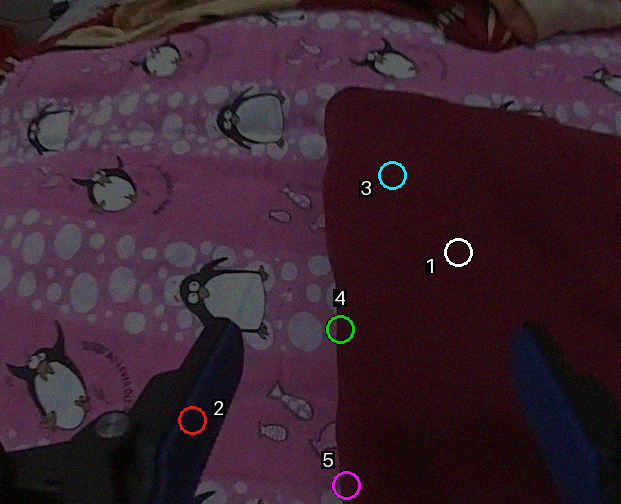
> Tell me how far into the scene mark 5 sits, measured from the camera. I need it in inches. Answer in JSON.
{"answer_in": 7.0}
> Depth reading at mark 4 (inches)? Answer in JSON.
{"answer_in": 8.2}
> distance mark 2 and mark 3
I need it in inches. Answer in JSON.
{"answer_in": 7.4}
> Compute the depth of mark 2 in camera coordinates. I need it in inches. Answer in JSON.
{"answer_in": 3.5}
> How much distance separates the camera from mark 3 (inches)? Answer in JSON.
{"answer_in": 9.8}
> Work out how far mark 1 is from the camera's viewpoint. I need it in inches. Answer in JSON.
{"answer_in": 8.6}
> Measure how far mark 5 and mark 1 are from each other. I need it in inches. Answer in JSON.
{"answer_in": 4.5}
